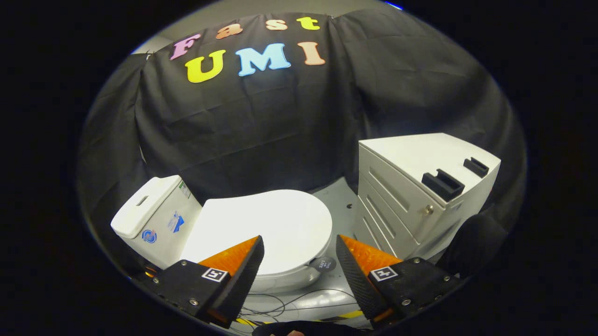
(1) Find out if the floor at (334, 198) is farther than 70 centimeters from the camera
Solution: yes
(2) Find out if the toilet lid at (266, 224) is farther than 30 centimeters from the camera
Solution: yes
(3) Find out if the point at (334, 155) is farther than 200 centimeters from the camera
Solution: no
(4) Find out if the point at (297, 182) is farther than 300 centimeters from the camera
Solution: no
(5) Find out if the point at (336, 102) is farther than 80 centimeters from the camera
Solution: yes
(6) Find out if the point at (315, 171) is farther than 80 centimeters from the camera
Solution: yes
